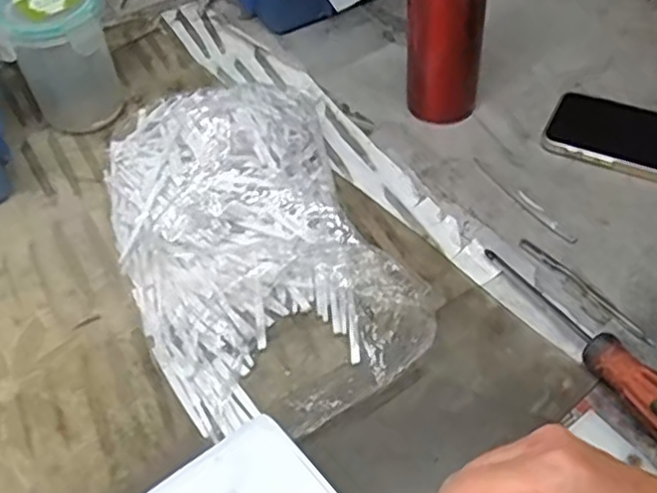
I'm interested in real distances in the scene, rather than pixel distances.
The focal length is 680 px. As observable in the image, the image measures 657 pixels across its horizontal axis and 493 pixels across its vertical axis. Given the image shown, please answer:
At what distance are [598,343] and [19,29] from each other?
44.6cm

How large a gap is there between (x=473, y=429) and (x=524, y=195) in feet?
0.648

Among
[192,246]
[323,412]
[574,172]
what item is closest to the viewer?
[323,412]

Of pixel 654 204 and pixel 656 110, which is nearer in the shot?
pixel 654 204

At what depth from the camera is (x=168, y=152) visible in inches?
19.30

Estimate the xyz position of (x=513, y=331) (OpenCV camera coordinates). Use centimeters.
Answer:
(11.7, 5.4, 42.5)

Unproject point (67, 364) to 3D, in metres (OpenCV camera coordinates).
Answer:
(-0.162, 0.073, 0.434)

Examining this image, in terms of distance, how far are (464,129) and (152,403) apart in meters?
0.325

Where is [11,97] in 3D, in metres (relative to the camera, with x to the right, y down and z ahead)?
(-0.278, -0.131, 0.617)

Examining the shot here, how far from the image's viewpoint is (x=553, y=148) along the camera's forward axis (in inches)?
20.94

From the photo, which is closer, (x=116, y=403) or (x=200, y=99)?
(x=116, y=403)

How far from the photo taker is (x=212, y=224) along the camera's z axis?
46.0 cm

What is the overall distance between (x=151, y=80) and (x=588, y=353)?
1.474 feet

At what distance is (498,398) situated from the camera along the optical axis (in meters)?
0.397

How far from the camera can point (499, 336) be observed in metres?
0.425

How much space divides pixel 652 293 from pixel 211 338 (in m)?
0.287

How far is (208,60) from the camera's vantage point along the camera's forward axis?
0.648m

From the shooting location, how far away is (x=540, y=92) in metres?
0.584

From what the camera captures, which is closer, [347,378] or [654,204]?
[347,378]

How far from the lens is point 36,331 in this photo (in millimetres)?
453

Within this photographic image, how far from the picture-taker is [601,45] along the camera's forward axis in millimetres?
617

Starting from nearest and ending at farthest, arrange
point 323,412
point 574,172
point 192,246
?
point 323,412, point 192,246, point 574,172

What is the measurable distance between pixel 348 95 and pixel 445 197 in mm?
146
